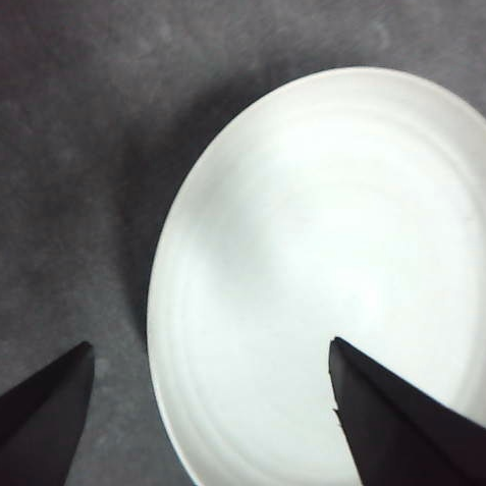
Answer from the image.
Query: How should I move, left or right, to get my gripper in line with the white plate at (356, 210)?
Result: Right
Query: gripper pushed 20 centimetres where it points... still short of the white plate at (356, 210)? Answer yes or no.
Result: No
